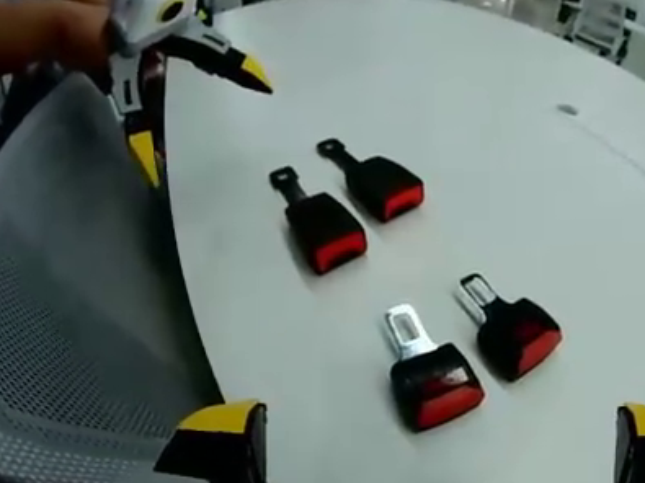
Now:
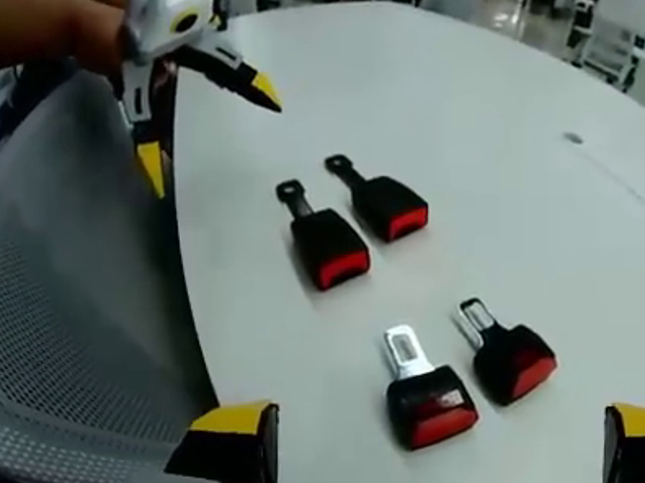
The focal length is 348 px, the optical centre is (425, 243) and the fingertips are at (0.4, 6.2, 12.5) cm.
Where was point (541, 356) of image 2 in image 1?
[545, 329]
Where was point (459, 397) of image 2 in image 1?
[464, 375]
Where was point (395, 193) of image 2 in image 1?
[390, 172]
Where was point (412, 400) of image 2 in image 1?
[416, 380]
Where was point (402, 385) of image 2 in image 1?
[405, 366]
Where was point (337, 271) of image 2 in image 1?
[333, 254]
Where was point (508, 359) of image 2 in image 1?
[512, 334]
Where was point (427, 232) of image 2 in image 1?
[422, 210]
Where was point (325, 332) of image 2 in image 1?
[324, 316]
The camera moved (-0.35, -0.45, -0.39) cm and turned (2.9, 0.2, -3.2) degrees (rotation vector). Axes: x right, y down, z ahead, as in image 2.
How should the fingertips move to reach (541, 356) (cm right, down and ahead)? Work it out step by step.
Same point in image 1: (545, 329)
Lens distortion: small
Without the rotation = (545, 329) rotated by (-2.9, -0.2, 3.2) degrees = (540, 354)
Shift in y = 354 - 356 = -2 px, too small to triangulate
Depth ≈ 23.7 cm
Right of the camera ≈ 8.6 cm
Down from the camera ≈ 8.4 cm
Offset = (right, down, depth) - fingertips = (8.6, 8.4, 23.7) - (0.4, 6.2, 12.5) = (8.2, 2.2, 11.2) cm
Between the fingers? no
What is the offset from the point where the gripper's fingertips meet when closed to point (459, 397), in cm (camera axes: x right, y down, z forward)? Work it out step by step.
Same point in image 1: (464, 375)
Lens distortion: small
Without the rotation = (464, 375) rotated by (-2.9, -0.2, 3.2) degrees = (455, 397)
Shift in x = 455 - 459 = -4 px, too small to triangulate
Depth ≈ 21.0 cm
Right of the camera ≈ 2.2 cm
Down from the camera ≈ 10.0 cm
Offset = (right, down, depth) - fingertips = (2.2, 10.0, 21.0) - (0.4, 6.2, 12.5) = (1.8, 3.8, 8.5) cm
Between the fingers? no
